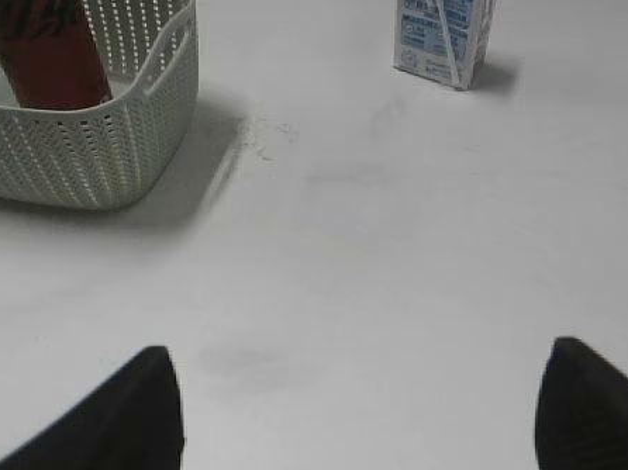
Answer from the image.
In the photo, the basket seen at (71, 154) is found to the left of the gripper.
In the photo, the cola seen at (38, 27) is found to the left of the gripper.
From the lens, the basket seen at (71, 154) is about 38.4 centimeters away.
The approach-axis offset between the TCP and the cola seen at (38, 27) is 30.4 centimeters.
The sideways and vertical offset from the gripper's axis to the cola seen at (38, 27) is 17.2 centimeters left and 2.9 centimeters up.
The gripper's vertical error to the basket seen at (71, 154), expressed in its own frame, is 3.5 centimeters down.
